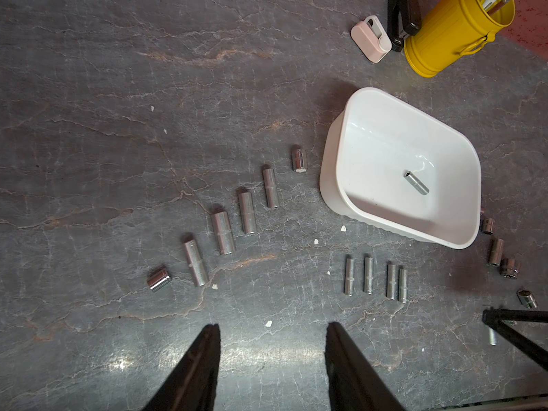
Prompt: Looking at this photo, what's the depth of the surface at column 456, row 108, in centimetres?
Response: 45.6 cm

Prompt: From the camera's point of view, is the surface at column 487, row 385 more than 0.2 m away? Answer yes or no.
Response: yes

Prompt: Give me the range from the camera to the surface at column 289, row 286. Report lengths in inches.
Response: 11.8 in

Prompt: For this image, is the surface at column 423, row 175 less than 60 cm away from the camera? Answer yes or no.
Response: yes

